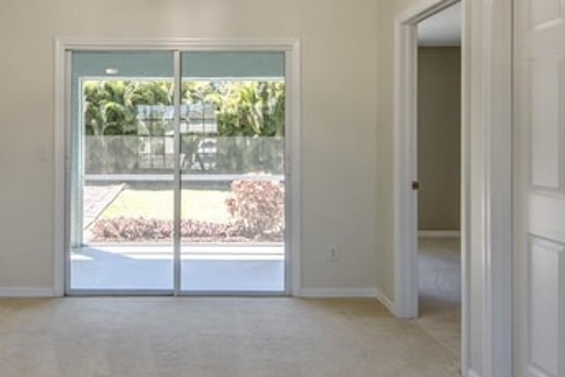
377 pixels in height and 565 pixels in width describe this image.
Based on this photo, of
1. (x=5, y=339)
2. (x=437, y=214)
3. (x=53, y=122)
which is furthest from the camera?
(x=437, y=214)

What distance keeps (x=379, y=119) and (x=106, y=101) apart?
2.19 meters

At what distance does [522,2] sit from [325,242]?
235 cm

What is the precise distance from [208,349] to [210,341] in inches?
5.1

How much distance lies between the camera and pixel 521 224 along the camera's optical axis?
2715 mm

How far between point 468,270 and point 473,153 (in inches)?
24.2

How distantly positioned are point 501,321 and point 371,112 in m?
2.00

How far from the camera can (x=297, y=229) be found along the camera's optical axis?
14.2 ft

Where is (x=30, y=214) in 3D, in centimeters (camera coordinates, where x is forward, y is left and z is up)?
(393, 201, -22)

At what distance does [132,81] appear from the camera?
4.03m

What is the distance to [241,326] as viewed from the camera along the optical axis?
361 cm

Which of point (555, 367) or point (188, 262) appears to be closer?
point (555, 367)

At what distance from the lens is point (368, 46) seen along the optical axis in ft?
14.0

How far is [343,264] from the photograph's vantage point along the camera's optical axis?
441 centimetres

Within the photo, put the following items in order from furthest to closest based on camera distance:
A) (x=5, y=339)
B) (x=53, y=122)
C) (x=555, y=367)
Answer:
(x=53, y=122)
(x=5, y=339)
(x=555, y=367)

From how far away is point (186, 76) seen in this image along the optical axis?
4.09 m

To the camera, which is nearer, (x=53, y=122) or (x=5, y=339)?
(x=5, y=339)

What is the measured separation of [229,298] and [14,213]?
1.85 metres

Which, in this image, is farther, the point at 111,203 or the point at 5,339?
the point at 111,203

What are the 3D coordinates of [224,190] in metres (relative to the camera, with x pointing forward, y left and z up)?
(4.24, 0.48, -0.01)

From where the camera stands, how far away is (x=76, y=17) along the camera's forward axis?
12.5 feet

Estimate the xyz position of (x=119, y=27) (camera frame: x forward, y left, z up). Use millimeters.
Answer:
(3891, 1291, 1280)

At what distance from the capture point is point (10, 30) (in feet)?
12.3
